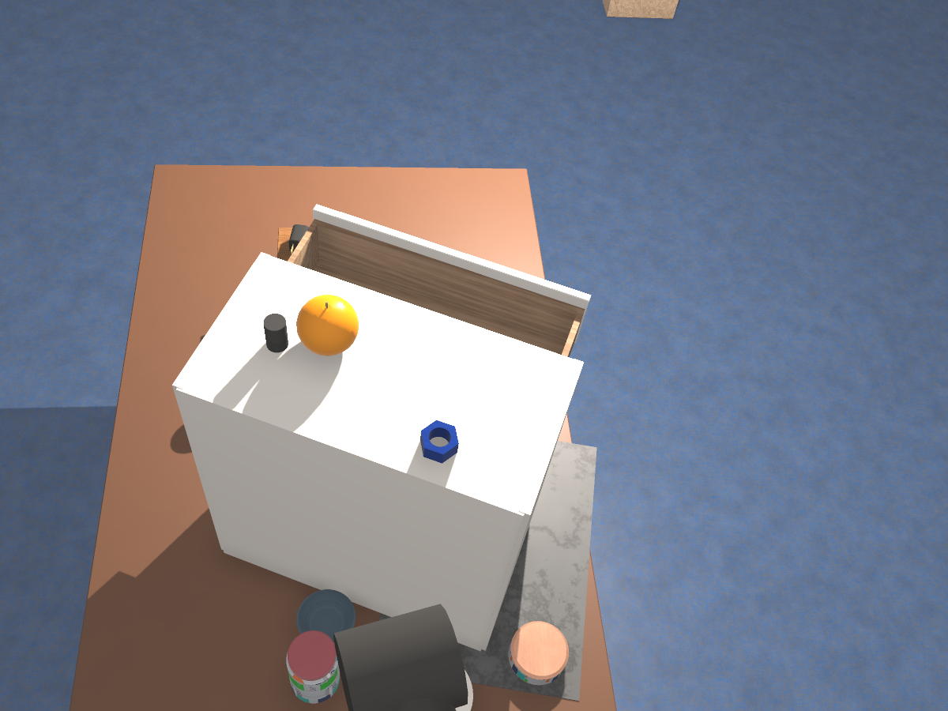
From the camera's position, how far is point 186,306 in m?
1.69

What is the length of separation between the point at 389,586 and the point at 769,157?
2.65 m

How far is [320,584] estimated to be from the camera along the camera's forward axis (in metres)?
1.39

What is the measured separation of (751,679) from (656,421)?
0.74 metres

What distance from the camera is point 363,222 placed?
125.5 cm

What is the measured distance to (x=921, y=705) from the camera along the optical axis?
90.74 inches

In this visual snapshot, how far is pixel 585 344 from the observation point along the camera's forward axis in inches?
112.18

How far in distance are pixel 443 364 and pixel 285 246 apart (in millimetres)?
550

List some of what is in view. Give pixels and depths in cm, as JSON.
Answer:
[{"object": "bowl", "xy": [325, 613], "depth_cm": 138.7}, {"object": "jar", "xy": [313, 667], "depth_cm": 123.1}]

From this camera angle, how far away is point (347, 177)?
1.92 metres

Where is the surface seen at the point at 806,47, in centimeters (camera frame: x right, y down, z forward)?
(136.1, -126.4, 384.3)

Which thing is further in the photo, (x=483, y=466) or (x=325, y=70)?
(x=325, y=70)

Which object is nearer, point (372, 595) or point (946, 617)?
point (372, 595)

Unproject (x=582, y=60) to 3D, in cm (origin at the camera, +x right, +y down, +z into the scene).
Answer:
(42.3, -114.8, 365.0)

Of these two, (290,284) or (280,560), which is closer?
(290,284)

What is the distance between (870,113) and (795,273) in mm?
974

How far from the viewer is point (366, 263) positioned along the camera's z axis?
4.254 feet

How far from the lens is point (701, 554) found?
248.2 cm
